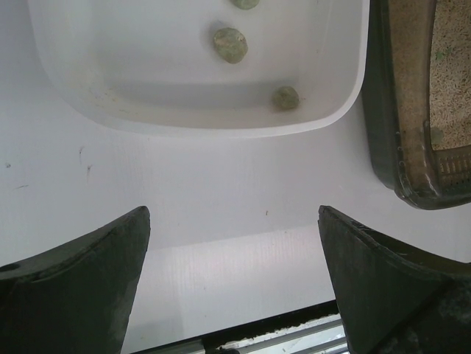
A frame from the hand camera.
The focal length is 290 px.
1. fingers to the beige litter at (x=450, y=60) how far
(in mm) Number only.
426
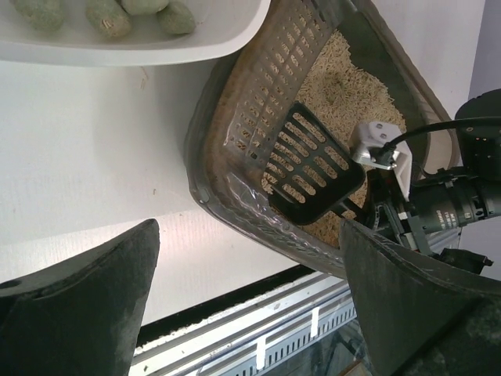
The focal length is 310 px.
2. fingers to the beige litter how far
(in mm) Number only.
295
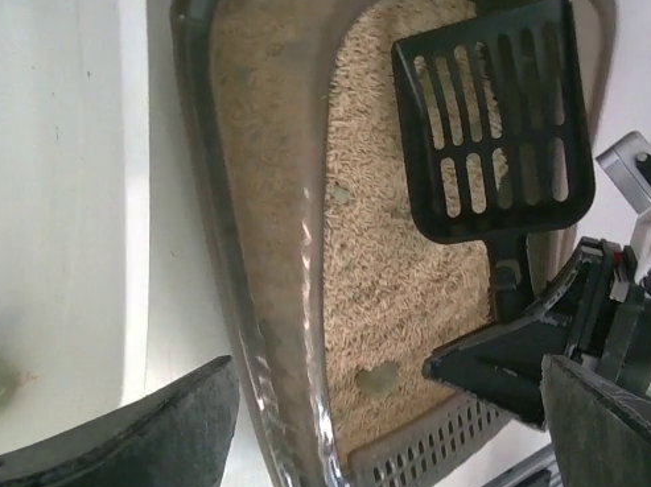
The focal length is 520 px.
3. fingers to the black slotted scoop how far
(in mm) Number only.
173
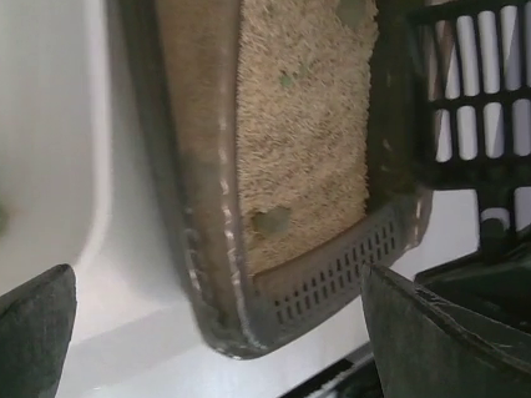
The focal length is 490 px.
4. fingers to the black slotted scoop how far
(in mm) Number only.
230
